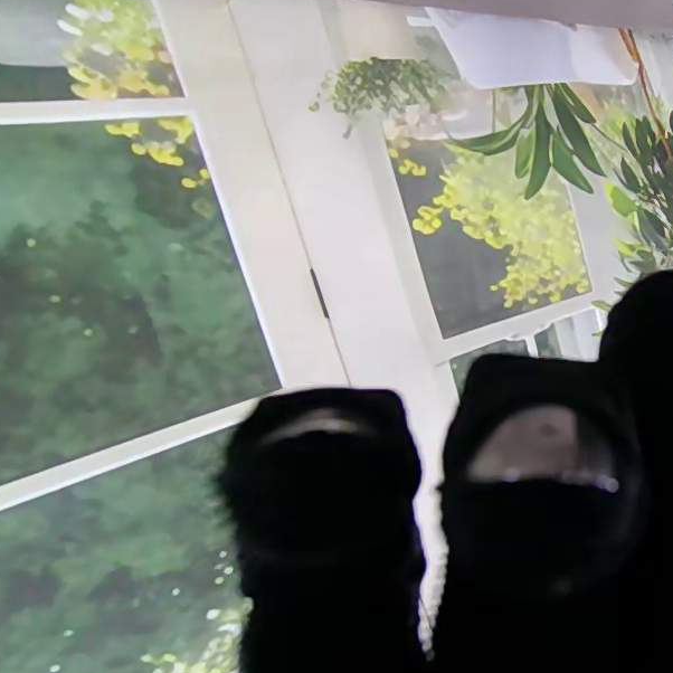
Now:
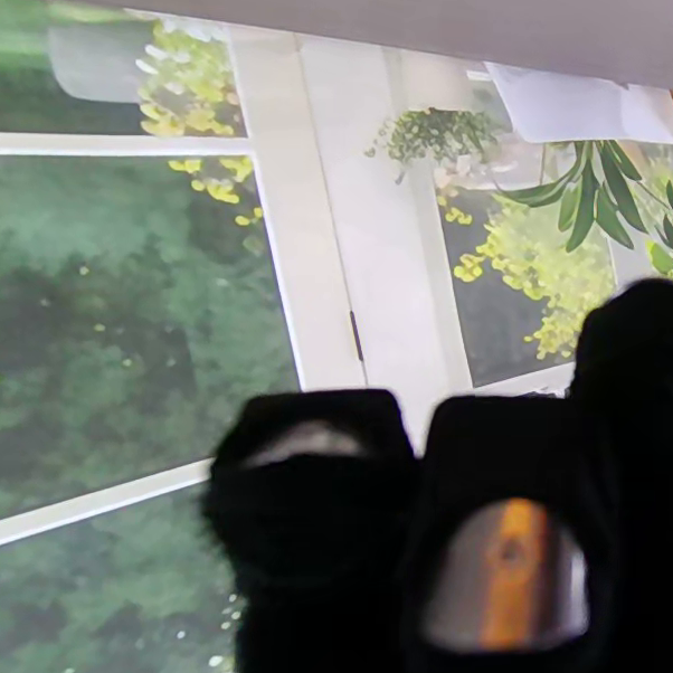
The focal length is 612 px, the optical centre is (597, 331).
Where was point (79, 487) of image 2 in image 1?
[55, 457]
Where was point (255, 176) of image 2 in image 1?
[197, 136]
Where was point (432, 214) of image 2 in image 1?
[384, 167]
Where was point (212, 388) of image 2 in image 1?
[178, 353]
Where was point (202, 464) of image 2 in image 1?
[181, 431]
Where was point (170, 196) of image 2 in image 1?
[111, 161]
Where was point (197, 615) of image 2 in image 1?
[189, 572]
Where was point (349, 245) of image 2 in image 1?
[302, 202]
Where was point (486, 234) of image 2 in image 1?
[442, 185]
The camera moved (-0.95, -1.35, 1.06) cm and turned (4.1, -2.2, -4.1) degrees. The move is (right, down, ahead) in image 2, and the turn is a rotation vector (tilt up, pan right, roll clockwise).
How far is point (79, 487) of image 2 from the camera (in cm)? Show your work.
Match in image 1: (55, 457)
Lens distortion: too large to triangulate
Estimated depth ≈ 34.4 cm
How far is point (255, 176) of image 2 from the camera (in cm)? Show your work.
Match in image 1: (197, 136)
Lens distortion: small
With the camera's turn undone = (197, 136) rotated by (-4.1, 2.2, 4.1) degrees = (250, 161)
Parallax in y = 161 - 176 = -15 px
Pixels from centre = 161 - 331 = -170 px
Depth = (focal length × move down - pixels from centre × move ahead) / parallax = (612 × (-1.35) - (-170) × 1.06) / (-15) = (-826.2 - (-180.2)) / (-15) = -646 / (-15) = 43.1 cm
